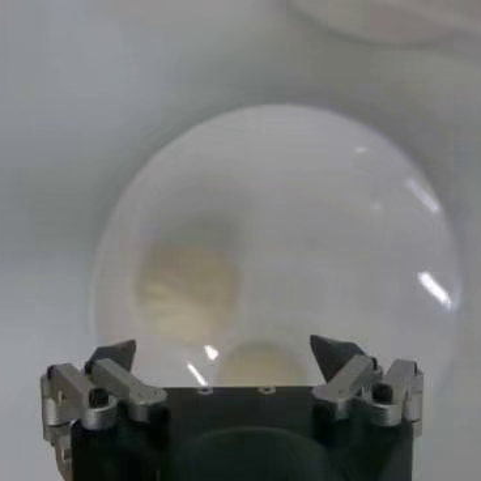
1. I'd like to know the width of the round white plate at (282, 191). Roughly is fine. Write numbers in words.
Thirty centimetres
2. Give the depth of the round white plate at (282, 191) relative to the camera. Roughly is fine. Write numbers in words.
Thirty-six centimetres
